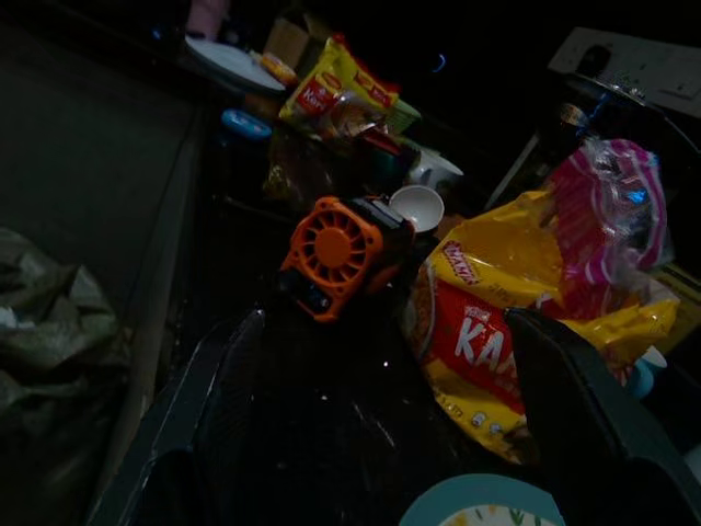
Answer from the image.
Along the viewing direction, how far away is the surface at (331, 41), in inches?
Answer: 28 inches.
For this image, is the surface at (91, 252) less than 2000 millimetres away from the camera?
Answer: Yes.
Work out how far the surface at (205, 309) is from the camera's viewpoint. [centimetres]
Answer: 28 centimetres.
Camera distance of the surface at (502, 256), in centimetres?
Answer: 32 centimetres.
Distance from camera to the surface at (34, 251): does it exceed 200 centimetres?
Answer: No.
